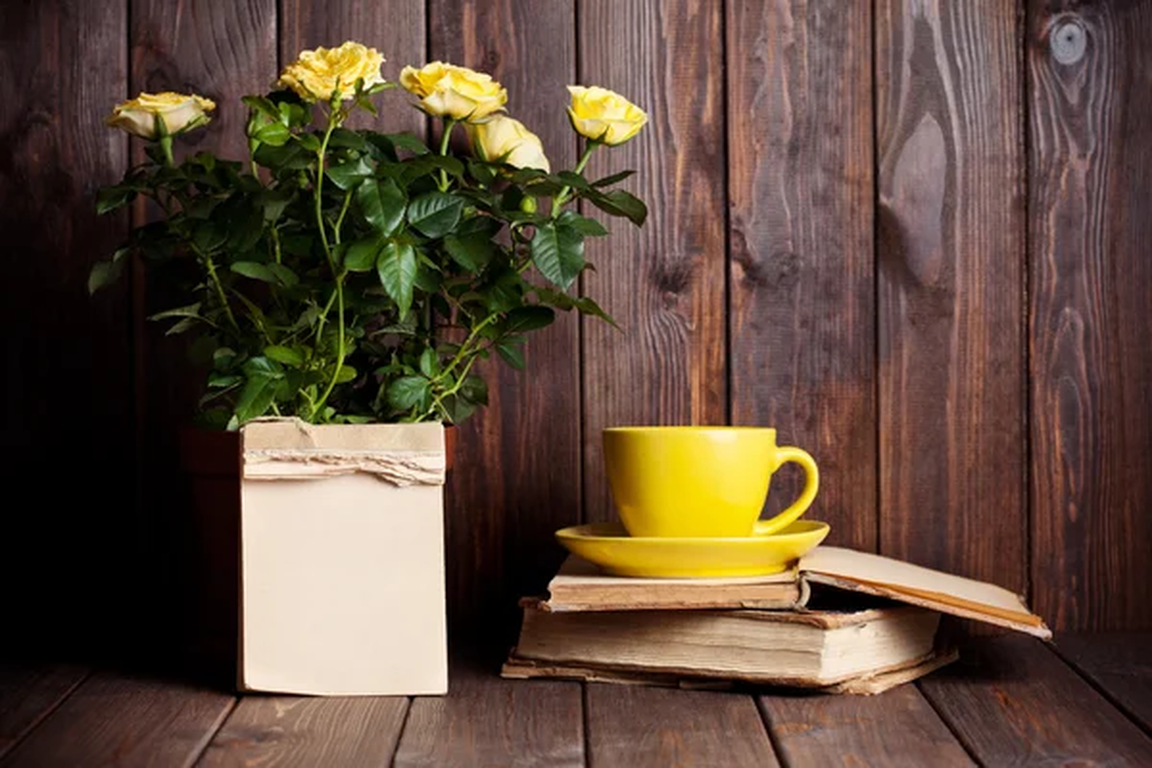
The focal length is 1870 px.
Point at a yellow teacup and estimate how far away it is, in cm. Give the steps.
Pixel: (699, 479)
Edge pixels: (609, 475), (818, 484)
Span in pixels = √((818 − 609)² + (484 − 475)²) = 209 px
True span ≈ 11.7 cm
Distance = focal length × true span ÷ span in pixels = 1870 × 11.7 ÷ 209 = 104.7 cm
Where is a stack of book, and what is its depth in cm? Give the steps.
Pixel: (759, 624)
Edge pixels: (521, 636), (1039, 617)
Span in pixels = √((1039 − 521)² + (636 − 617)²) = 518 px
True span ≈ 28.3 cm
Distance = focal length × true span ÷ span in pixels = 1870 × 28.3 ÷ 518 = 102.2 cm
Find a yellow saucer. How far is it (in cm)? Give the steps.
Pixel: (692, 552)
Edge pixels: (565, 548), (822, 540)
Span in pixels = √((822 − 565)² + (548 − 540)²) = 257 px
True span ≈ 14.2 cm
Distance = focal length × true span ÷ span in pixels = 1870 × 14.2 ÷ 257 = 103.3 cm
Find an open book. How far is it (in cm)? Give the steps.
Pixel: (792, 590)
Edge pixels: (550, 586), (1041, 621)
Span in pixels = √((1041 − 550)² + (621 − 586)²) = 492 px
True span ≈ 26.7 cm
Distance = focal length × true span ÷ span in pixels = 1870 × 26.7 ÷ 492 = 101.5 cm
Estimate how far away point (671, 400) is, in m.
1.203
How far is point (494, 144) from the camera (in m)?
1.088
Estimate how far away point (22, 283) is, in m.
1.199
